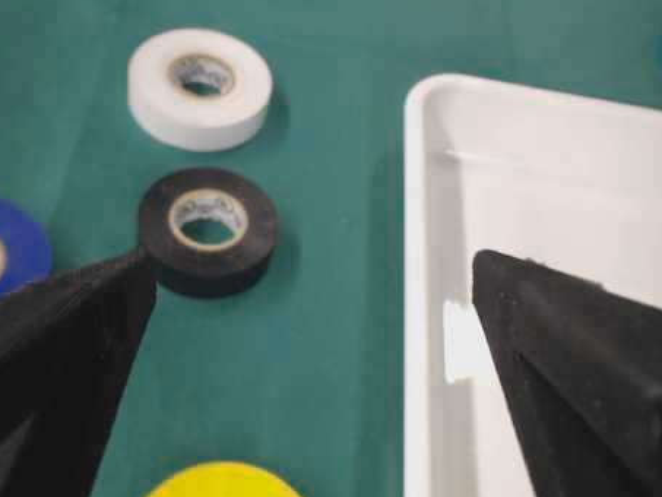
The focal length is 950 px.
depth reading for pixel column 535, row 75 - 57.4 cm.
estimated depth of pixel column 634, row 437 - 9.1 cm.
range offset pixel column 518, row 6 behind pixel column 611, row 309 - 50.2 cm.
deeper of pixel column 281, row 195 and pixel column 525, row 450 - Pixel column 281, row 195.
pixel column 160, row 116 camera distance - 46.8 cm.
Distance (pixel column 518, row 6, pixel column 535, row 75) - 6.7 cm.
